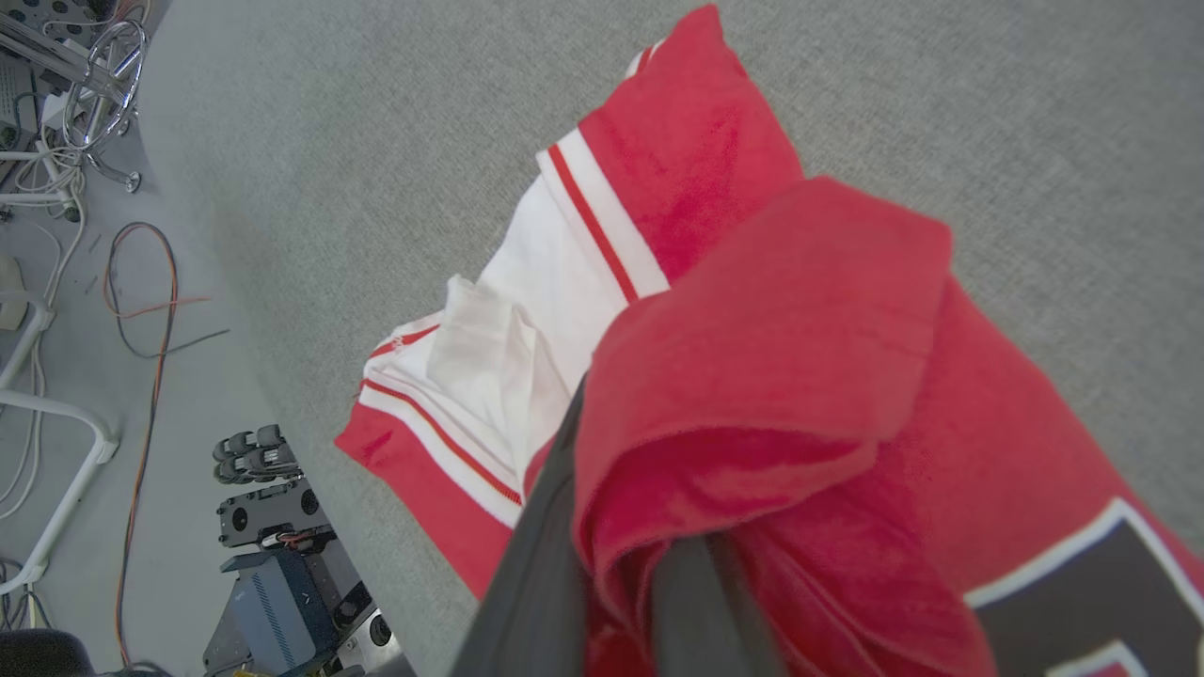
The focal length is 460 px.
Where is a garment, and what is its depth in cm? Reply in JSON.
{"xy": [674, 161], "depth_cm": 13.8}
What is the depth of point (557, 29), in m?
0.174
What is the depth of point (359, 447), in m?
0.179
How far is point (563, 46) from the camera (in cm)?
17.2
